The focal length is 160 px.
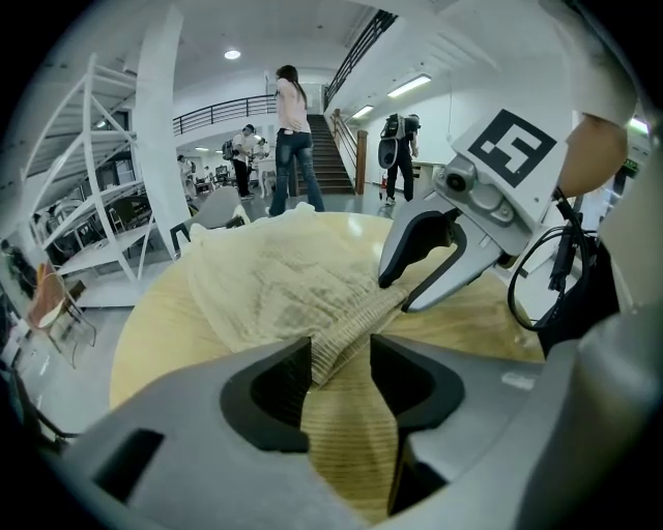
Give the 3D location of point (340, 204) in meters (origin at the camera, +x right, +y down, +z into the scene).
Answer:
(0.094, -1.004, 2.528)

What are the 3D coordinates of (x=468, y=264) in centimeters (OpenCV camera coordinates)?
(11.2, 0.0, 10.8)

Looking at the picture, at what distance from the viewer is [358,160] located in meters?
2.713

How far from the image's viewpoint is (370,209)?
92.78 inches

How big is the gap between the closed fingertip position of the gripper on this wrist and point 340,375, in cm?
3.8

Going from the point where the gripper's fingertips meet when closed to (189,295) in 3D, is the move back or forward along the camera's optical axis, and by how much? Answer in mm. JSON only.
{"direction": "forward", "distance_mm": 60}

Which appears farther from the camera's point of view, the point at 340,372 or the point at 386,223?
the point at 386,223

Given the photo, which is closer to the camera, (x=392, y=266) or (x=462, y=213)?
(x=462, y=213)

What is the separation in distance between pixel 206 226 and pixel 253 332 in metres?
1.168

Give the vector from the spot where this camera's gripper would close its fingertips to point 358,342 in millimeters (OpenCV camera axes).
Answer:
(14, 18, 23)

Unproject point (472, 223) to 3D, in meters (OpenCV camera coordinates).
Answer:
(0.121, -0.036, 0.109)

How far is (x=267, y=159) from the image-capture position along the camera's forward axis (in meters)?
2.427

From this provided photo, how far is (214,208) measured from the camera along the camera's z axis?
0.887 meters

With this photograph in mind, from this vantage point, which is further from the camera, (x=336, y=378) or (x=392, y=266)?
(x=392, y=266)

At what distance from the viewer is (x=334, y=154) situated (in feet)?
11.688

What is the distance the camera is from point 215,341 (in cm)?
12.8

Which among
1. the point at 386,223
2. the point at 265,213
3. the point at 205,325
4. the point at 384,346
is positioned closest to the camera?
the point at 384,346

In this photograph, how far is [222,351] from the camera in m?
0.120

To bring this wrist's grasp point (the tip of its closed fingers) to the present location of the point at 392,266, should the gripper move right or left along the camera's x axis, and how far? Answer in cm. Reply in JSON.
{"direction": "right", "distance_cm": 5.4}

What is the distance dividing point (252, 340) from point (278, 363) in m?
0.100

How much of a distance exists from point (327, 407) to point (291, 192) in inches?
126.22

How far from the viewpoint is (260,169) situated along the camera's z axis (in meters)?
2.492

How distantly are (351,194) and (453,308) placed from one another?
131.34 inches

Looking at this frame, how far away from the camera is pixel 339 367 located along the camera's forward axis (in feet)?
0.383

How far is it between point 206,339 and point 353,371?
5.89 inches

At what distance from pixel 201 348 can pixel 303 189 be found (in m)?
3.270

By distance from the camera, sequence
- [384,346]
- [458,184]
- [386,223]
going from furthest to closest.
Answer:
[386,223] > [458,184] > [384,346]
